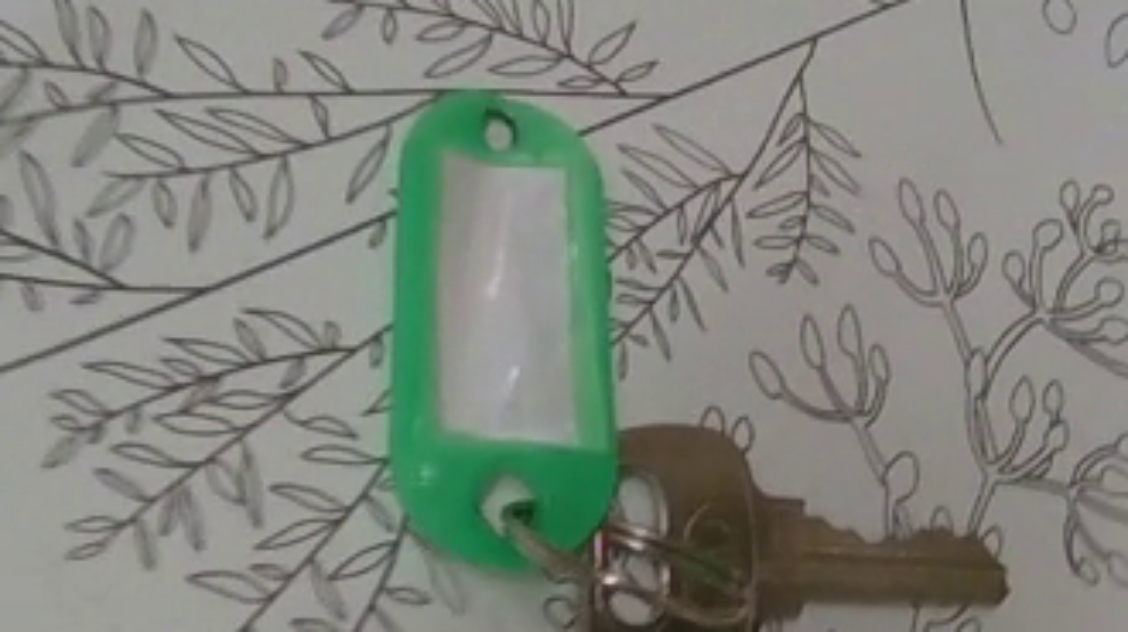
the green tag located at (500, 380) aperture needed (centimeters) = 2.1
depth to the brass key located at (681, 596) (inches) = 5.0
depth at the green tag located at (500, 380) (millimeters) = 128
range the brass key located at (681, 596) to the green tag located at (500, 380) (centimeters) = 2.7
